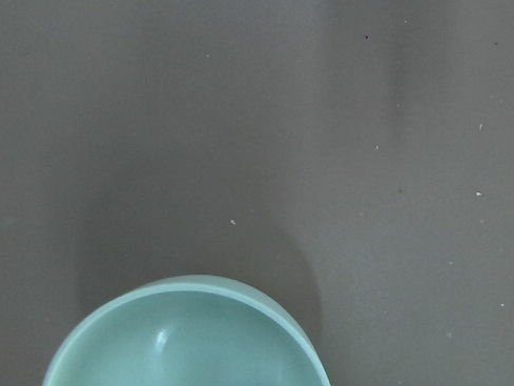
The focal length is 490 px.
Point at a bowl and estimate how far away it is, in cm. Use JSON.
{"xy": [194, 329], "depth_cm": 26.5}
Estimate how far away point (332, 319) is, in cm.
27.1
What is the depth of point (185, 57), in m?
0.260
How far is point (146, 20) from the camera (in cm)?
25.9
